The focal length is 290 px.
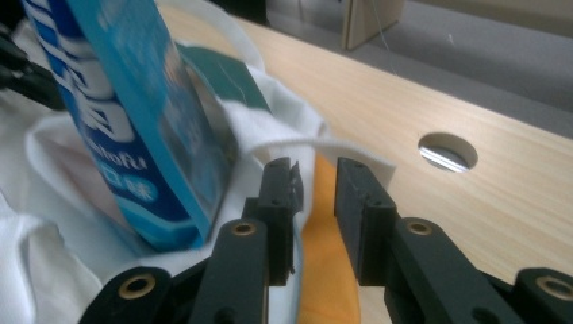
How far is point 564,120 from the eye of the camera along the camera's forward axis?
1.11 metres

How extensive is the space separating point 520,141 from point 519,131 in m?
0.01

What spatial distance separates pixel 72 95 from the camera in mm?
102

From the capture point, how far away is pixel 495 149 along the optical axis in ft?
0.83

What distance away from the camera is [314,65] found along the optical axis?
357mm

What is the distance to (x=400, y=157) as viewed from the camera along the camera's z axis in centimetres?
25.2

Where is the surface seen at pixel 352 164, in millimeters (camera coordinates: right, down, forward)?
(23, 1, 101)

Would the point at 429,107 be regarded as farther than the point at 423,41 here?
No

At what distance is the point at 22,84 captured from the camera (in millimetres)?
232

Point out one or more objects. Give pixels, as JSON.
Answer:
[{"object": "pouch", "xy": [135, 122]}]

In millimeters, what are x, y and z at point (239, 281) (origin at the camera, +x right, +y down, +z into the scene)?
(-8, 22, 53)

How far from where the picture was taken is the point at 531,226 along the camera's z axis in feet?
0.67

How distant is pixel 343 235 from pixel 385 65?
147.9cm

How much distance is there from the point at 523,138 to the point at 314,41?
145.7 cm

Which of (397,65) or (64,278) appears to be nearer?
(64,278)

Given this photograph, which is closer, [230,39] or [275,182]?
[275,182]

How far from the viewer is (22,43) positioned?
0.792 feet

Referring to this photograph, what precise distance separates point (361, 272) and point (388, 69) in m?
1.46
